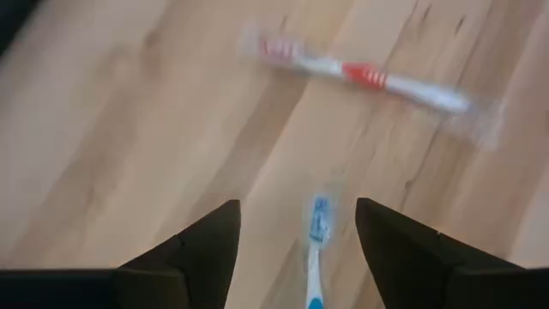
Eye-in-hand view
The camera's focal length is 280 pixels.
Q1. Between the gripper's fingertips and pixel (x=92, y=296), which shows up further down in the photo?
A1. Pixel (x=92, y=296).

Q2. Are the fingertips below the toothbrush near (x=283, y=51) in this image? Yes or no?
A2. Yes.

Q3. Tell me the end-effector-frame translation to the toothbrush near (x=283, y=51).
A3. Left 0.5 centimetres / up 5.9 centimetres / forward 12.7 centimetres.

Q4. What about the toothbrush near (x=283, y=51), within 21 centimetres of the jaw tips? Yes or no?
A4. Yes.

